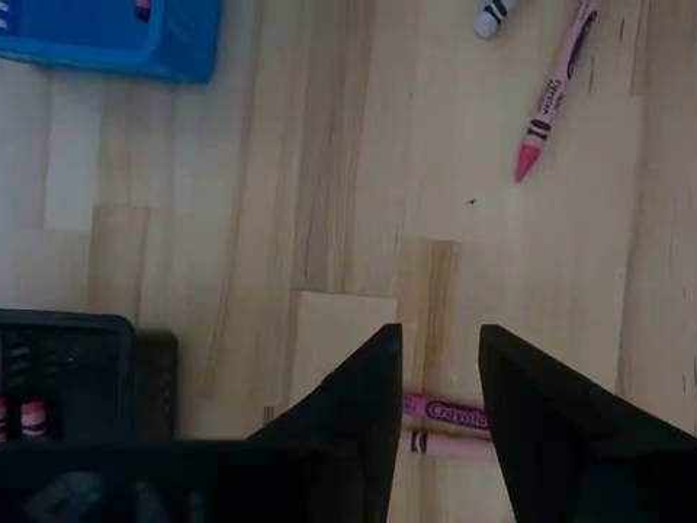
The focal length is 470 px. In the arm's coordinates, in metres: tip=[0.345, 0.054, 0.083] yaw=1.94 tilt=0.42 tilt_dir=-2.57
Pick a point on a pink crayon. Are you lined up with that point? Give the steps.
Pink crayon: at (424, 407)
Spot straight below the gripper: (451, 324)
Gap right in the image: about -0.011 m
Gap up in the image: about -0.034 m
Image right, in the arm's axes = (cos(yaw), sin(yaw)) = (cos(1.94), sin(1.94)) = (-0.361, 0.933)
Image up, in the arm's axes = (-sin(yaw), cos(yaw)) = (-0.933, -0.361)
Move = gap right * image right + gap up * image up = -0.011 * (-0.361, 0.933) + (-0.034) * (-0.933, -0.361) = (0.036, 0.002) m
Target = tip + move = (0.345, 0.054) + (0.036, 0.002) = (0.381, 0.056) m
Distance to move = sqrt(0.036^2 + 0.002^2) = 0.036 m
Lined up (within 0.02 m)? 0.036 >= 0.02, so no
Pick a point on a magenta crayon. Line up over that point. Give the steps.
Magenta crayon: at (553, 95)
Spot straight below the gripper: (451, 324)
Gap right in the image: about 0.042 m
Gap up in the image: about 0.091 m
Image right, in the arm's axes = (cos(yaw), sin(yaw)) = (cos(1.94), sin(1.94)) = (-0.361, 0.933)
Image up, in the arm's axes = (-sin(yaw), cos(yaw)) = (-0.933, -0.361)
Move = gap right * image right + gap up * image up = 0.042 * (-0.361, 0.933) + 0.091 * (-0.933, -0.361) = (-0.100, 0.006) m
Target = tip + move = (0.345, 0.054) + (-0.100, 0.006) = (0.245, 0.060) m
Distance to move = sqrt((-0.100)^2 + 0.006^2) = 0.100 m
Lined up to begin with (within 0.02 m)? 0.100 >= 0.02, so no
